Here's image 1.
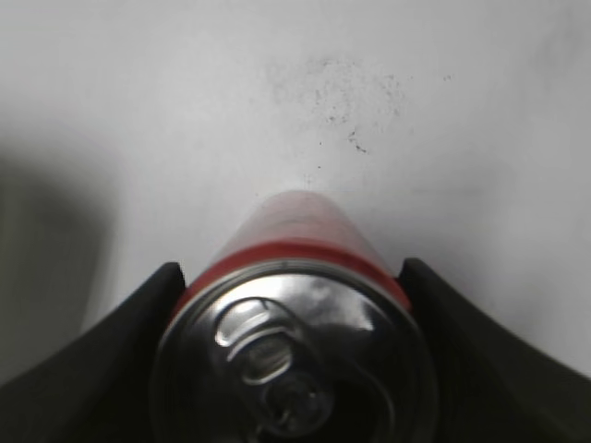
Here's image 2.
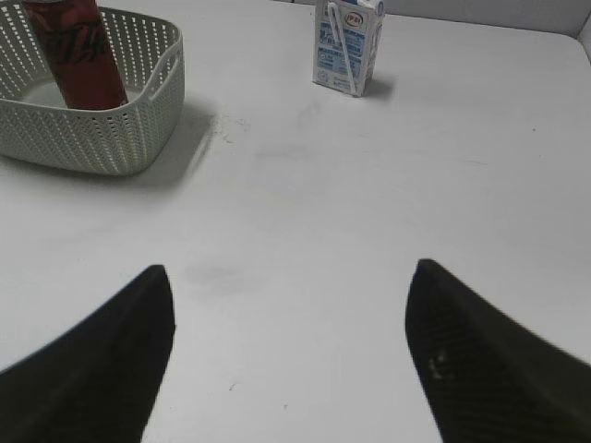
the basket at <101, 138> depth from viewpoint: 15.1 inches.
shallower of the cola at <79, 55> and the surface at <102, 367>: The surface at <102, 367>.
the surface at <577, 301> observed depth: 14.6 inches.
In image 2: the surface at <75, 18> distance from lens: 14.1 inches.
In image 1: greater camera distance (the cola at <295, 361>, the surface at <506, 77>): The surface at <506, 77>.
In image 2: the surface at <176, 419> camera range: 12.3 inches.
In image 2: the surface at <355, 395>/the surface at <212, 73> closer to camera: The surface at <355, 395>.
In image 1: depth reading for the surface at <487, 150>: 8.5 inches.
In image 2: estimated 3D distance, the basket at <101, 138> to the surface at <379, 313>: 10.7 inches.
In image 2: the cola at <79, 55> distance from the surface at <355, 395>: 13.7 inches.
